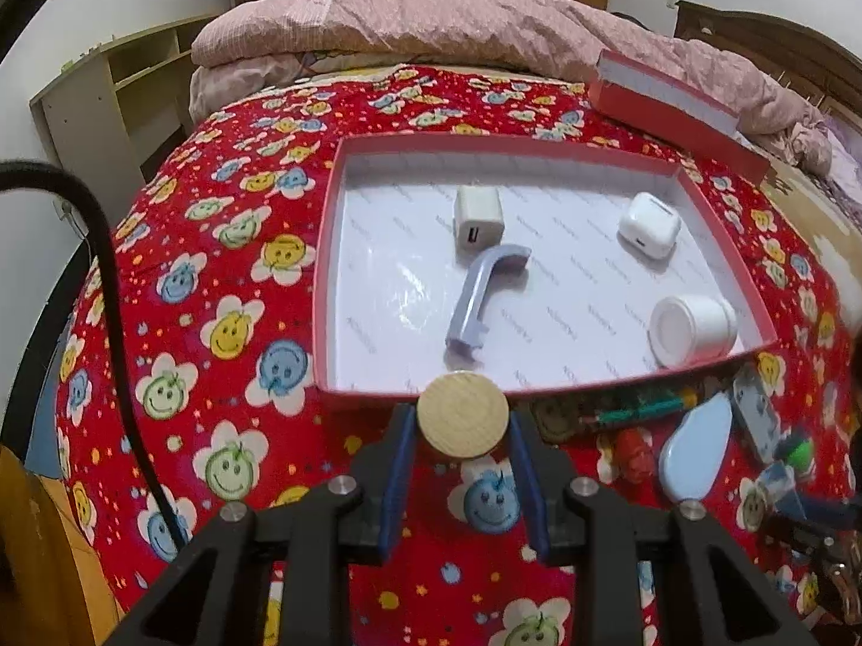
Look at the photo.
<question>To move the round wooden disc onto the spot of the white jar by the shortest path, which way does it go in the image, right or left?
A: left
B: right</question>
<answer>B</answer>
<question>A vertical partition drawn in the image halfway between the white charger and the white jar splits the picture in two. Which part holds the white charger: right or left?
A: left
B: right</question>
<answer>A</answer>
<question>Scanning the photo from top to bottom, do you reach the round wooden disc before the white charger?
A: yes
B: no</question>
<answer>B</answer>
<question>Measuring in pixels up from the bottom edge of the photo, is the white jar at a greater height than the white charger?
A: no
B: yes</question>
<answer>A</answer>
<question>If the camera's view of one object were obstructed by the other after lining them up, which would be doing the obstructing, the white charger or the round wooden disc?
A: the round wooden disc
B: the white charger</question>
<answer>A</answer>
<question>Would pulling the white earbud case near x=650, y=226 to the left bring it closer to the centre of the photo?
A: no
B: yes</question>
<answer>B</answer>
